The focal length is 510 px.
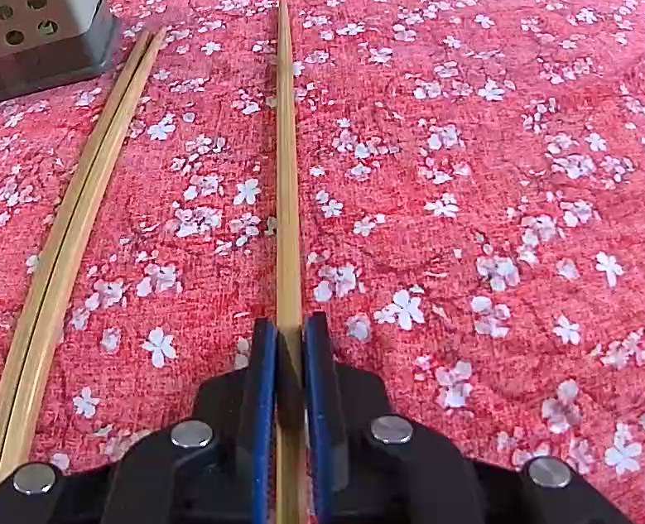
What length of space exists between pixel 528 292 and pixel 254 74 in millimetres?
139

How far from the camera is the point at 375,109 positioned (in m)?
0.184

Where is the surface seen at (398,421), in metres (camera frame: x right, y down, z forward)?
(0.013, 0.027, 0.084)

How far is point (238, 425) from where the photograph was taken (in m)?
0.087

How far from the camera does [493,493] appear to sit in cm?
7.5

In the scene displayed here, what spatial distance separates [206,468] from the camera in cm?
7.7

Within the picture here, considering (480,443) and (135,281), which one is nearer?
(480,443)

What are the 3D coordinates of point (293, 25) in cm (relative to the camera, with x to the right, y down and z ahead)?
(-1.3, -11.1, 22.3)

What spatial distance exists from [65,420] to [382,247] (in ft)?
0.333

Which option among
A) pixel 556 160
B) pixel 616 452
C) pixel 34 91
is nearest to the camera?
pixel 616 452

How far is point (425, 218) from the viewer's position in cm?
15.3

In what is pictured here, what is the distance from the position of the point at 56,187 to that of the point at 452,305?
0.470ft

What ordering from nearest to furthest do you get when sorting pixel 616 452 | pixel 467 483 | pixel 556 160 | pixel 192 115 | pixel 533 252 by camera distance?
pixel 467 483 < pixel 616 452 < pixel 533 252 < pixel 556 160 < pixel 192 115

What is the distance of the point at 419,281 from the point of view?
0.460 feet

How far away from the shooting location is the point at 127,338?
0.135 metres

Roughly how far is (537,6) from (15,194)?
0.266 meters

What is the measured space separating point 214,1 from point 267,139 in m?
0.121

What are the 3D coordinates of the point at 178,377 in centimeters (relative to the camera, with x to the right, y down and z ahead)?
(-3.7, 3.1, 12.9)

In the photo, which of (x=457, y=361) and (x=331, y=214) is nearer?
(x=457, y=361)

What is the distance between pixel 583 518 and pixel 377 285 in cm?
8.9

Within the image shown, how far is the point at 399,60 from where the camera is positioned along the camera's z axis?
20.2cm

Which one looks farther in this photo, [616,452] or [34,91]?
[34,91]

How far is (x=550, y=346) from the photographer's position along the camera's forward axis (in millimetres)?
126
